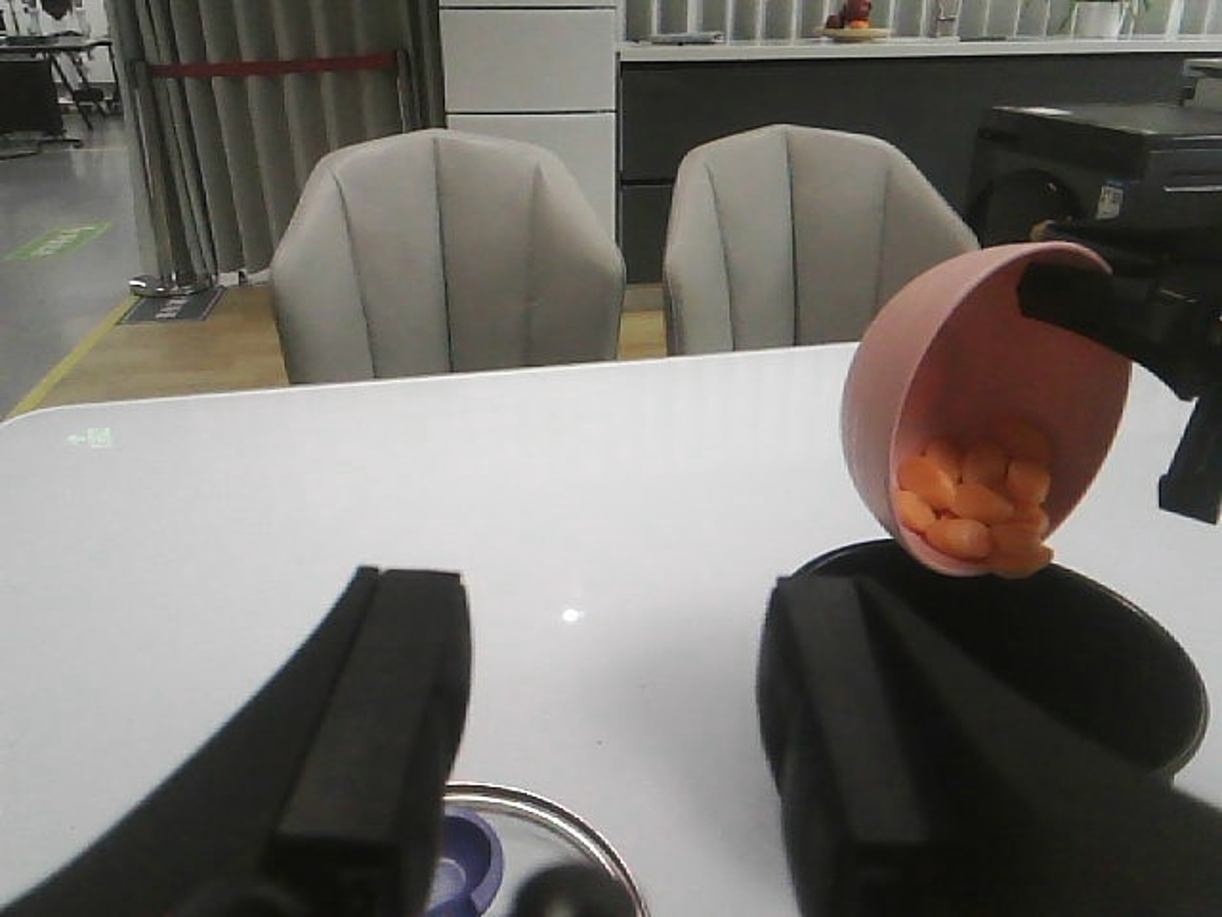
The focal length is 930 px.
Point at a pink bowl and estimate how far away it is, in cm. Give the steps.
Pixel: (951, 362)
Edges: (842, 442), (1127, 379)
Apparent size = √((1127 - 842)² + (442 - 379)²) = 292 px
True size ≈ 12.1 cm
Distance from the camera = focal length × true size / apparent size = 930 × 12.1 / 292 = 38.5 cm
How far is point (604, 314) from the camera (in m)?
1.296
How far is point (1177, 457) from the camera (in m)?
0.322
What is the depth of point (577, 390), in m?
0.883
